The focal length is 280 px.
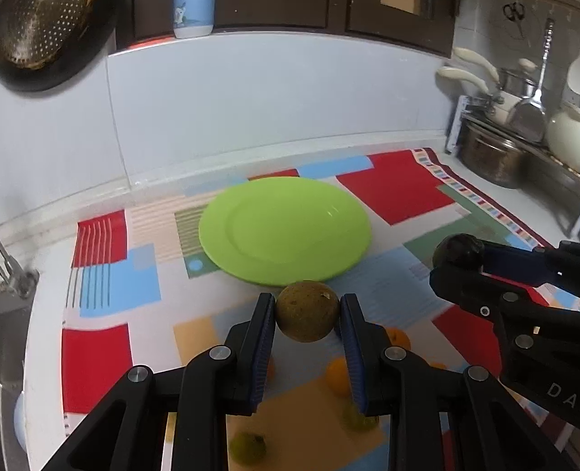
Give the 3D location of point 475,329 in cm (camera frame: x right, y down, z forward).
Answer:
(19.9, 10.4, 23.9)

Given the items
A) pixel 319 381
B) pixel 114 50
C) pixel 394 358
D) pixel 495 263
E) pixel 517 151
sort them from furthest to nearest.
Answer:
pixel 517 151, pixel 114 50, pixel 319 381, pixel 495 263, pixel 394 358

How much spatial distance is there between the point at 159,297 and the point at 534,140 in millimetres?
731

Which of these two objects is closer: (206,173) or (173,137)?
(173,137)

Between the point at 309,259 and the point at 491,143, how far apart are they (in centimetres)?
50.1

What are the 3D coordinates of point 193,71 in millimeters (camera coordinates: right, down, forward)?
(-135, -222, 316)

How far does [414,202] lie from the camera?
16.82 inches

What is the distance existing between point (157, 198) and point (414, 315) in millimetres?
382

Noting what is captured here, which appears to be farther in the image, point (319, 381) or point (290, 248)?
point (290, 248)

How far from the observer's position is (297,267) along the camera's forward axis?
11.95 inches

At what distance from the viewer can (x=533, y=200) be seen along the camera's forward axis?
468mm

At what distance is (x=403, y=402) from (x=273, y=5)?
0.514 m

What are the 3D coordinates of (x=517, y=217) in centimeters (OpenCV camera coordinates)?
(44.0, -3.3, 40.7)

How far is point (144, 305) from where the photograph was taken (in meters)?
0.265

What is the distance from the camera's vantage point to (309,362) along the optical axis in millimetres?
225

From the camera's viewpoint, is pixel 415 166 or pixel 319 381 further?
pixel 415 166

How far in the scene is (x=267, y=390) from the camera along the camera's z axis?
0.204 m

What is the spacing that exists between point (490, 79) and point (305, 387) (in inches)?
27.42

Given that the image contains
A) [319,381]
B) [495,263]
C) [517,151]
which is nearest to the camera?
[495,263]

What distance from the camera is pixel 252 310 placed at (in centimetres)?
26.9

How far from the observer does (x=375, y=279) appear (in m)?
0.300

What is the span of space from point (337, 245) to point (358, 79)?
0.312 m

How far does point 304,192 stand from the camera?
16.29 inches
